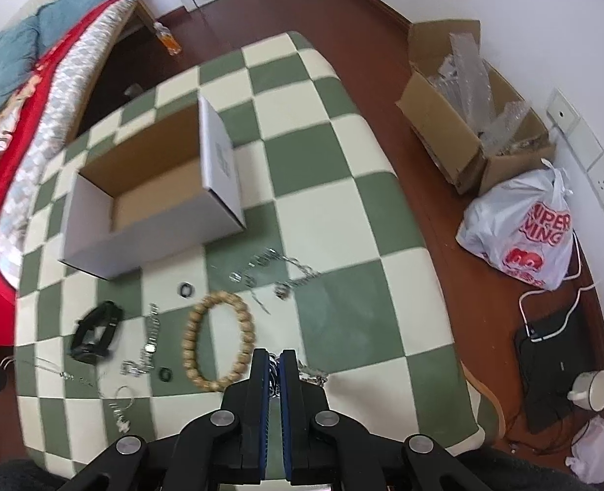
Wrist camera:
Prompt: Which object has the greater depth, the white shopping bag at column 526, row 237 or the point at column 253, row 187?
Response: The white shopping bag at column 526, row 237.

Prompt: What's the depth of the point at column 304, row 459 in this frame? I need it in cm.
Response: Approx. 5.7 cm.

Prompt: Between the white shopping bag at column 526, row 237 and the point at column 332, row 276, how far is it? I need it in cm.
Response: Approx. 49.1 cm.

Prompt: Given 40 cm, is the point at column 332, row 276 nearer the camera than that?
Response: Yes.

